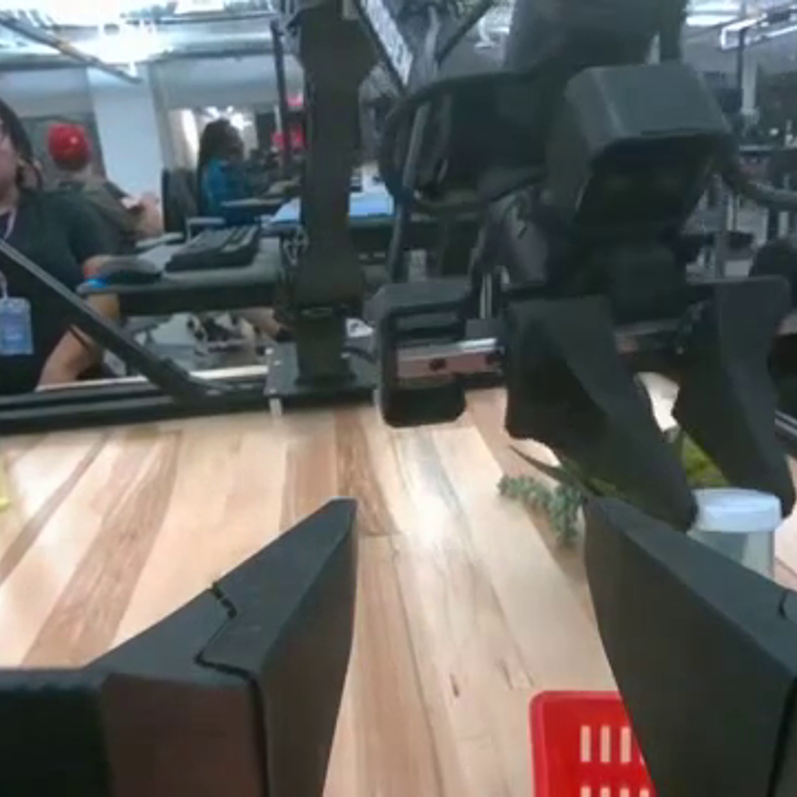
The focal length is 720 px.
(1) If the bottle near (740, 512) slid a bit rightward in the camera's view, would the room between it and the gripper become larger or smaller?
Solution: larger
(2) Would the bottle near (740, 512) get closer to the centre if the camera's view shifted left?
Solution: no
